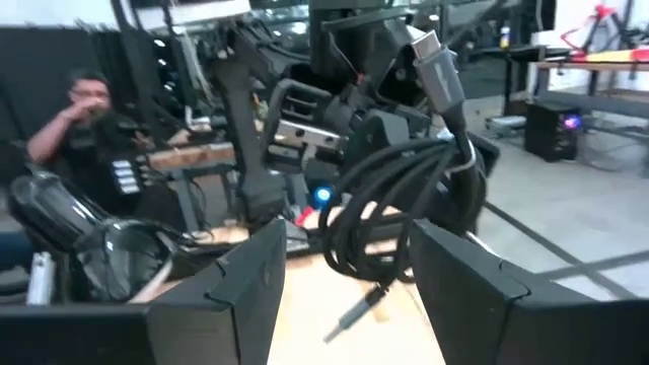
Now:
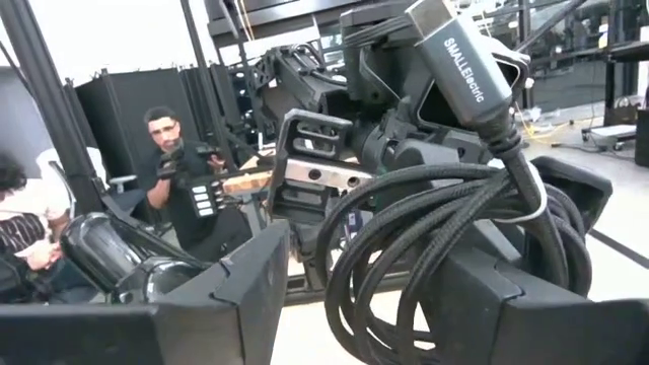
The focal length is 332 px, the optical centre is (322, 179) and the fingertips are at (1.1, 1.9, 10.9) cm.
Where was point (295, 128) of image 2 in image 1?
[285, 95]
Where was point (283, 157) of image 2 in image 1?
[276, 118]
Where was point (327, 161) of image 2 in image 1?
[307, 123]
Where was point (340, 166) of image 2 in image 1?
[317, 128]
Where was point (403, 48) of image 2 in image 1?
[359, 31]
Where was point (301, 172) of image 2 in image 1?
[290, 132]
